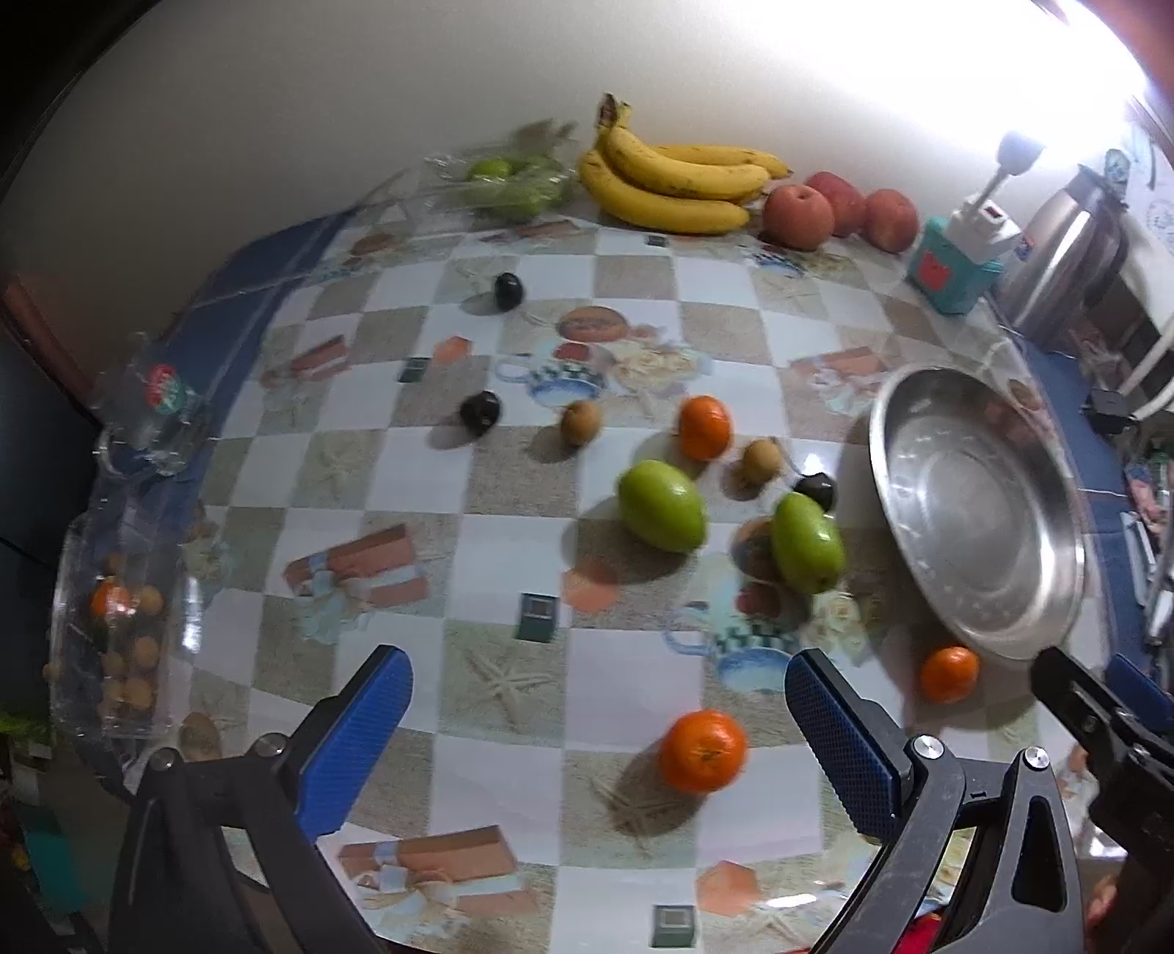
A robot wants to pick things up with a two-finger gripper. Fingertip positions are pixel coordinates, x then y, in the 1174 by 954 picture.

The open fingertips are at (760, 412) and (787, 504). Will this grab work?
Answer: No

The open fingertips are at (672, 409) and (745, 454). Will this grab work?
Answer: Yes

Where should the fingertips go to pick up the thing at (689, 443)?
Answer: [[657, 425], [745, 456]]

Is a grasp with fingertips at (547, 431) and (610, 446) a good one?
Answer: Yes

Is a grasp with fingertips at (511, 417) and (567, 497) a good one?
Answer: No

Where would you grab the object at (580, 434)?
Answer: [[543, 434], [619, 428]]

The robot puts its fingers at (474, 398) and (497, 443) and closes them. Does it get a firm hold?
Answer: Yes

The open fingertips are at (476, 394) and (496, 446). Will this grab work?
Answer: Yes

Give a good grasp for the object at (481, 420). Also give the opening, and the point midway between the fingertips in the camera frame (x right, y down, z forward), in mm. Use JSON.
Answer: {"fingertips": [[440, 439], [529, 398]], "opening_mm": 62, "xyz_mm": [-69, -62, 271]}

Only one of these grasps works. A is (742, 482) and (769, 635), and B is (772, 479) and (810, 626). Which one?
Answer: B

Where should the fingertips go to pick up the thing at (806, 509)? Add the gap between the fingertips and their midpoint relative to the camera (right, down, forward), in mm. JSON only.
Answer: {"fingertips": [[751, 505], [843, 599]], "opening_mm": 75, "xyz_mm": [111, 19, 229]}

